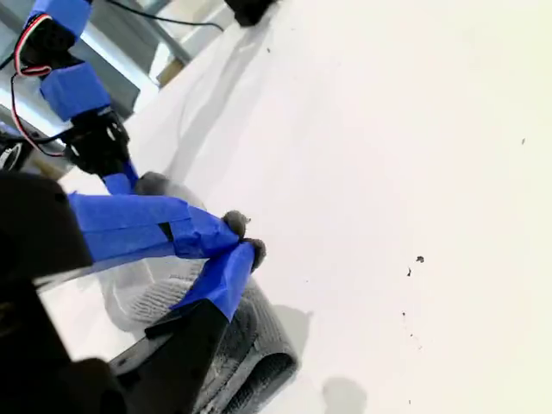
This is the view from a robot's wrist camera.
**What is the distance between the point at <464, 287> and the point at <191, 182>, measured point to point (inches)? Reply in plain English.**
Roughly 11in.

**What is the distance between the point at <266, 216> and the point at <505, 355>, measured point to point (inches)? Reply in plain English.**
Roughly 7in.

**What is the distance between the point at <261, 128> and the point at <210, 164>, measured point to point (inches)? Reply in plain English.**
Roughly 3in.

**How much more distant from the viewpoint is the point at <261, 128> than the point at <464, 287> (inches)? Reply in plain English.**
8in more distance.

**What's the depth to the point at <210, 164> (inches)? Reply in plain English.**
About 16in.

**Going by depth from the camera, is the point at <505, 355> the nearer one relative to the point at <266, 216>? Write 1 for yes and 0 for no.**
1

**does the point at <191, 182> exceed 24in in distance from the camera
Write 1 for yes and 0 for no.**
0

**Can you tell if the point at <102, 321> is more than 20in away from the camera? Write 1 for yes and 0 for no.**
0

